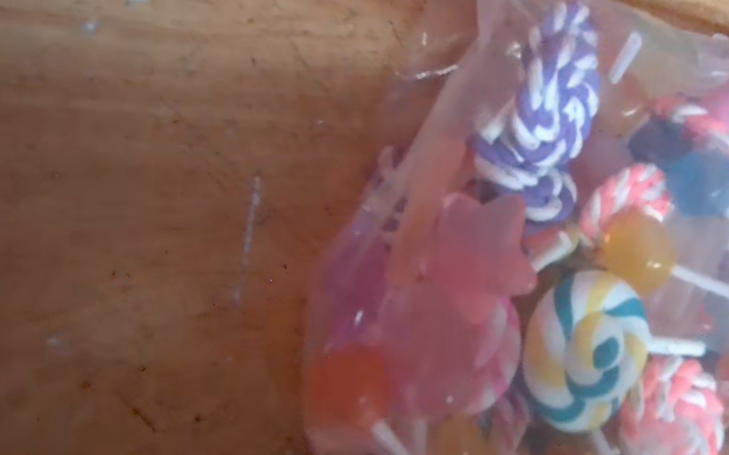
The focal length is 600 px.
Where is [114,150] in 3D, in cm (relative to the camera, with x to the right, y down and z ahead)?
(-3.8, -1.2, 11.6)

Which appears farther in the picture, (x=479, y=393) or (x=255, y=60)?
(x=255, y=60)

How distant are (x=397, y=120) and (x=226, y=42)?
0.108 ft

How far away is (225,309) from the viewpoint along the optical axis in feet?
0.397

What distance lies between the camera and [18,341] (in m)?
0.114

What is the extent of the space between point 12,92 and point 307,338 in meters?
0.058

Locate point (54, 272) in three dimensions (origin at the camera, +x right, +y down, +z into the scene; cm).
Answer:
(-4.5, 0.6, 11.5)

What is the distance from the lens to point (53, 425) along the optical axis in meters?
0.115

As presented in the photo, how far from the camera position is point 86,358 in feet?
0.381

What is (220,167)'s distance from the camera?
0.394 ft

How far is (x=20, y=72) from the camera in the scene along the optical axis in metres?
0.113

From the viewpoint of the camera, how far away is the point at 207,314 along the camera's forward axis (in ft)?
0.394

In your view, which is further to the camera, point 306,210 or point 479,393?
point 306,210

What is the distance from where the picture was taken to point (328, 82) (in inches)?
4.89

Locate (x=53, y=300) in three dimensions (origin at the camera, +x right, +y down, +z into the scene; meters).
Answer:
(-0.045, 0.010, 0.115)

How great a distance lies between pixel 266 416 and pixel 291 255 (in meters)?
0.028

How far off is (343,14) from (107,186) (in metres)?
0.049

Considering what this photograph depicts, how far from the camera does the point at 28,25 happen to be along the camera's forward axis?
11.4 centimetres

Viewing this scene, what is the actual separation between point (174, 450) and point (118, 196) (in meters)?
0.041
